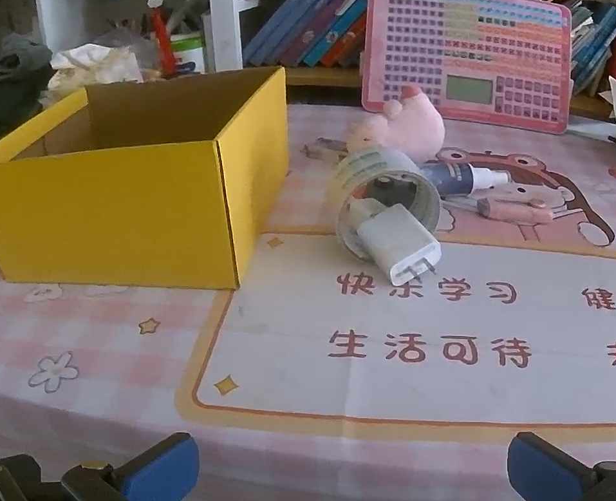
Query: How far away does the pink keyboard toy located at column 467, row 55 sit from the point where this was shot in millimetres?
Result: Roughly 662mm
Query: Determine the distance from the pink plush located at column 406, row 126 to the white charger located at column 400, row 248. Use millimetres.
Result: Roughly 192mm
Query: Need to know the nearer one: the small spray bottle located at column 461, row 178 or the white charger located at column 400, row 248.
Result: The white charger
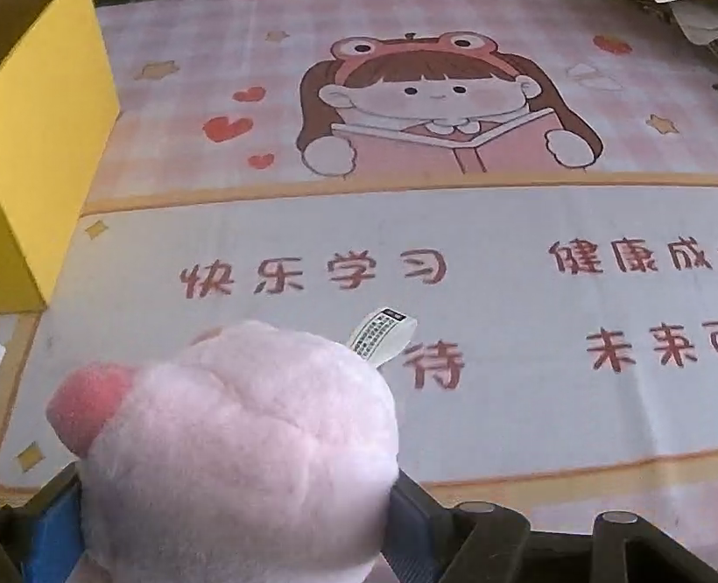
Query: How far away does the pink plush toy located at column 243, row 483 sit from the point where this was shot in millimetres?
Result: Roughly 108mm
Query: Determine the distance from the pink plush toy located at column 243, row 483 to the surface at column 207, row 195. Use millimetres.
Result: Roughly 303mm
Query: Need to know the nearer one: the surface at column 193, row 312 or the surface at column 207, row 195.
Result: The surface at column 193, row 312
